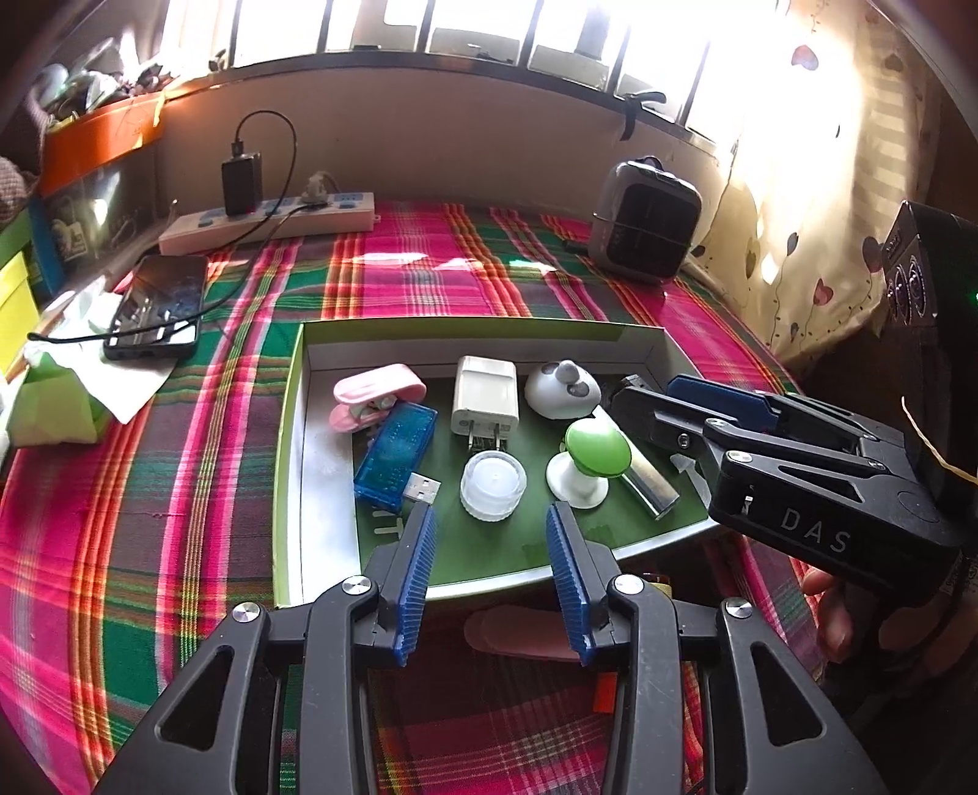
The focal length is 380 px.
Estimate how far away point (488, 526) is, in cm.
16.4
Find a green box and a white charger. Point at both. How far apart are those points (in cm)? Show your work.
Green box: at (324, 536), depth ≈ 14.3 cm
White charger: at (487, 401), depth ≈ 18.7 cm
Offset in the image plane ≈ 9.0 cm
Depth offset = 18.7 - 14.3 = 4.4 cm
Distance = √(offset in the image plane² + depth offset²) = √(9.0² + 4.4²) = 10.0 cm
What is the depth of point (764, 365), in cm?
34.5
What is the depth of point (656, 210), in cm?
33.0
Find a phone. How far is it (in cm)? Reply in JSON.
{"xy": [175, 285], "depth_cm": 21.8}
